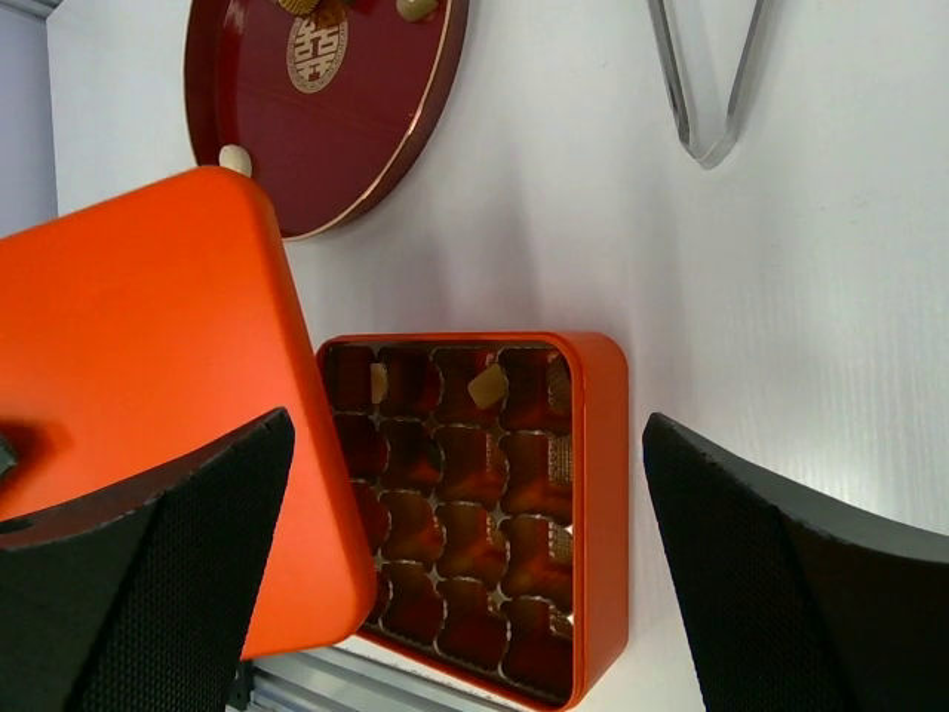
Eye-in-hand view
### Relative to the hand, does the orange box at pixel (498,537) fall on the left or right?
Right, that's it.

### Determine whether the metal tweezers at pixel (713,156) is within 30 centimetres of the end-effector fingertips. Write 1 for yes and 0 for no.
1

### how far do I still have to push forward to be even with the orange box at pixel (498,537)
About 5 centimetres along the axis.

### How far are the gripper fingertips from the red plate at pixel (331,95)?
Close to 36 centimetres.

### does the gripper need to shift right to line up with the orange lid at pixel (153,330)
Write 1 for yes and 0 for no.
0

